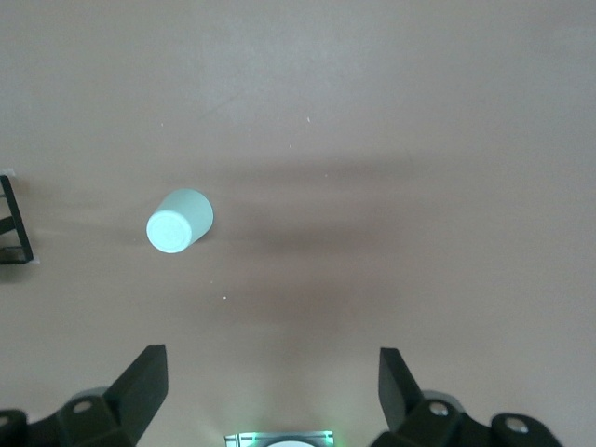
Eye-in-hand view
Operator: For this image, is the surface at (x=39, y=433) less than 9.9 in away from the camera? True or false?
Robot: True.
Operator: Is the surface at (x=19, y=327) farther from the camera than the surface at (x=565, y=108)? True or false?
Robot: True.
Operator: Length of the straight line joining the surface at (x=39, y=433) and the surface at (x=112, y=347)? Roughly is fine.
Robot: About 22 in.
Operator: If I'm looking through this camera, how far away is the surface at (x=112, y=347)? Roughly is fine.
Robot: About 23 in.
Operator: So how far away from us is the surface at (x=403, y=304) in this picture? Roughly is fine.
Robot: About 23 in.
Operator: Give me the range from the camera to the surface at (x=559, y=422). Roughly is fine.
Robot: About 26 in.
